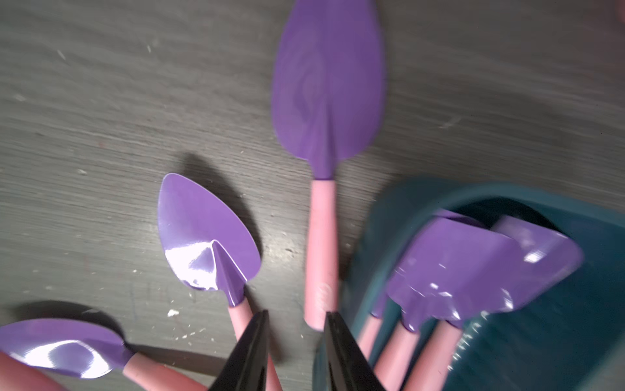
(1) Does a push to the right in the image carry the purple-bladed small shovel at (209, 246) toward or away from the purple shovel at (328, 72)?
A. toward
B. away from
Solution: A
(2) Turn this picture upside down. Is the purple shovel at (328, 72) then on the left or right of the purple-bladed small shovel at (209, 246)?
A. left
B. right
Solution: A
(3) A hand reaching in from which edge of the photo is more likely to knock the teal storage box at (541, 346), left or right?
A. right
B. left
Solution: A
